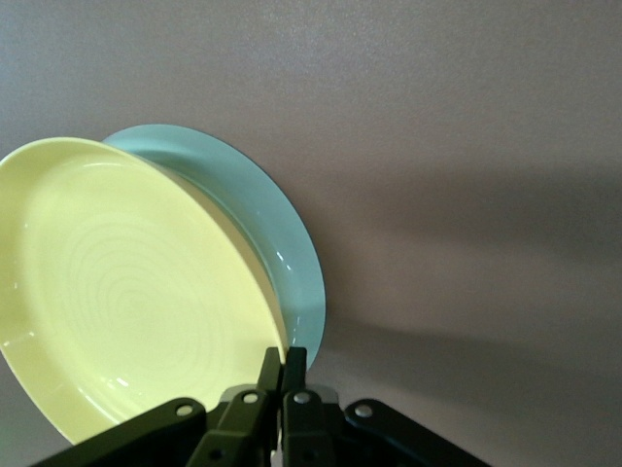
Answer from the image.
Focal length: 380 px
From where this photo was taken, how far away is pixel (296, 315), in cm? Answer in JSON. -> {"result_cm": 19.6}
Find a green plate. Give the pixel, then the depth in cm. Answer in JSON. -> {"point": [277, 244], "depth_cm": 19.0}
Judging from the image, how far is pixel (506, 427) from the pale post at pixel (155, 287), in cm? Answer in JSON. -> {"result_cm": null}
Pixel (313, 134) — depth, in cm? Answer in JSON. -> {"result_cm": 17.2}
